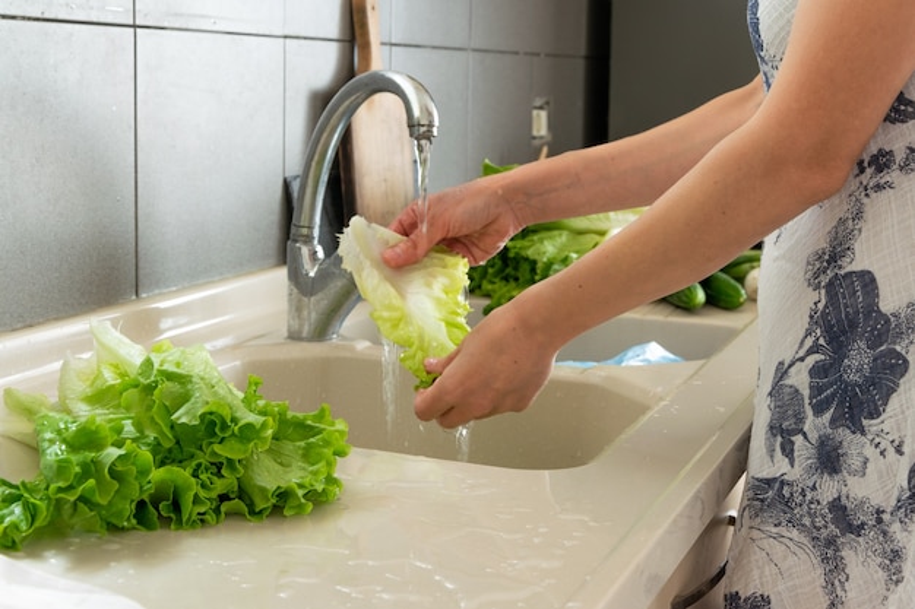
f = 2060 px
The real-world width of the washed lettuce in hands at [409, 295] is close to ten centimetres.
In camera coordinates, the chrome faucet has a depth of two hundred seven centimetres.
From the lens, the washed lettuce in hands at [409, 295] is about one hundred eighty-two centimetres away.
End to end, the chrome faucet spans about twenty-eight centimetres.
